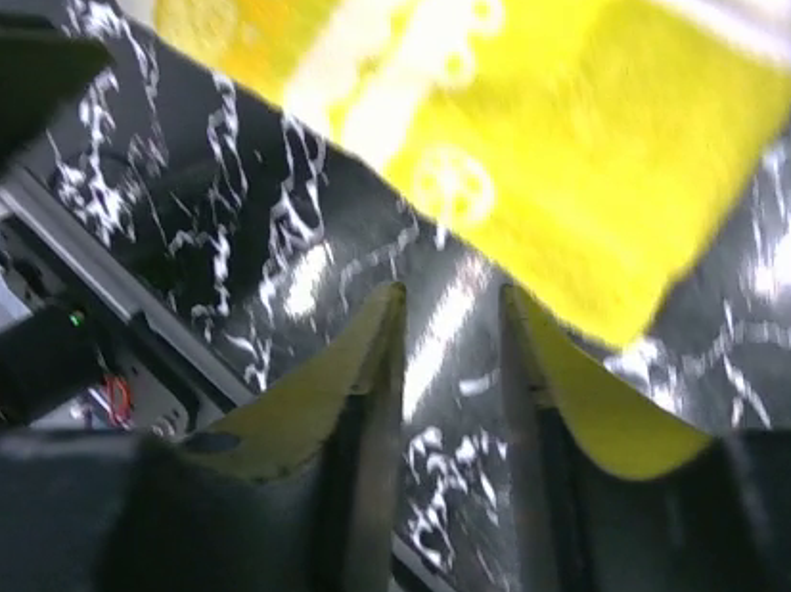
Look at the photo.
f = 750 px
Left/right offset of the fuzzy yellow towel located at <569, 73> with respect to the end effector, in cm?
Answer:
3.4 centimetres to the right, roughly.
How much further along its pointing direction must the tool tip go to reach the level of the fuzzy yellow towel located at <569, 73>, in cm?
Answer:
That'd be 8.5 centimetres.
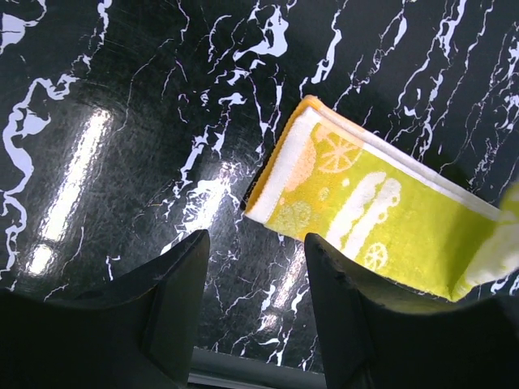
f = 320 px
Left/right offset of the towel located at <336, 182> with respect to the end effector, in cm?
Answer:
7.4 centimetres to the right, roughly.
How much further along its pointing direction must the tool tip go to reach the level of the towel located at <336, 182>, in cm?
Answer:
That'd be 12.8 centimetres.
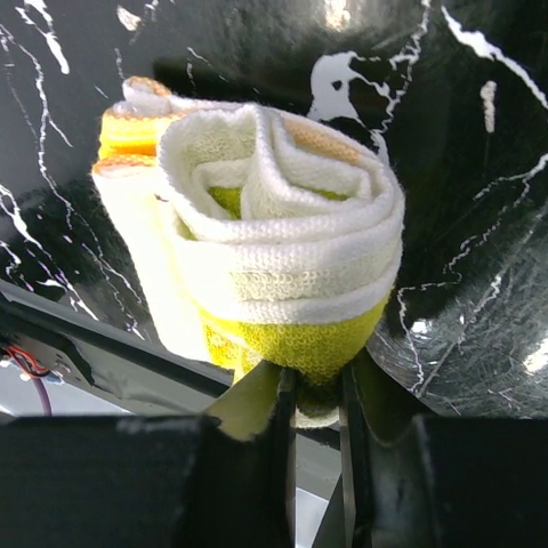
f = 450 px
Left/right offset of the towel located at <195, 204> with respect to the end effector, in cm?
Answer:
2.6 centimetres to the left, roughly.
